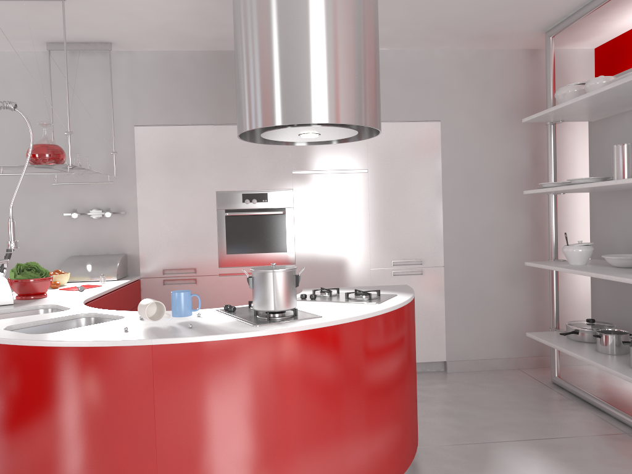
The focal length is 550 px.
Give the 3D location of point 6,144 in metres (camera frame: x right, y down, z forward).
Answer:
(-2.32, -0.70, 4.11)

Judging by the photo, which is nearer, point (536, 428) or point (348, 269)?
point (536, 428)

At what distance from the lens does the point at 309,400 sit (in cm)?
207

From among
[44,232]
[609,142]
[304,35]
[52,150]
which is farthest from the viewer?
[44,232]

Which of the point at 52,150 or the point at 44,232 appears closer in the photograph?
the point at 52,150

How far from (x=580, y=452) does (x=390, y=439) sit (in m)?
1.21

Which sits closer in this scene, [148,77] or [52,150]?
[52,150]

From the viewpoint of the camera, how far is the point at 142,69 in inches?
164

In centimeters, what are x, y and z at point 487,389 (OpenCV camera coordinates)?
(125, 111, 399)

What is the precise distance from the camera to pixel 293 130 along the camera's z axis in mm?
2337

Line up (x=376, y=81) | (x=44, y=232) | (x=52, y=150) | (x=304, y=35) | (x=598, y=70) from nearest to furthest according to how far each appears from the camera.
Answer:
(x=304, y=35) < (x=376, y=81) < (x=52, y=150) < (x=44, y=232) < (x=598, y=70)

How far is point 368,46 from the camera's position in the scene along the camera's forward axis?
7.43 ft

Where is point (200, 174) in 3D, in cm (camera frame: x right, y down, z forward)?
(-90, -49, 424)

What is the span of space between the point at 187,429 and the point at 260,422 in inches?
10.2

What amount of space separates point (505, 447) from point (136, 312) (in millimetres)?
2079

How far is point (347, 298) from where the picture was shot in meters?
2.64

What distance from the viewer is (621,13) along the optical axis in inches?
146

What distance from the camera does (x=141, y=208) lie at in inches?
166

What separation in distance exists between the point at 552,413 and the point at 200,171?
2.99 meters

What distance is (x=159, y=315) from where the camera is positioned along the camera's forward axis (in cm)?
214

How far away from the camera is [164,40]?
3.96m

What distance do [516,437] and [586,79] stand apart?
2985 mm

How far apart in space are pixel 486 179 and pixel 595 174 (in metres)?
0.80
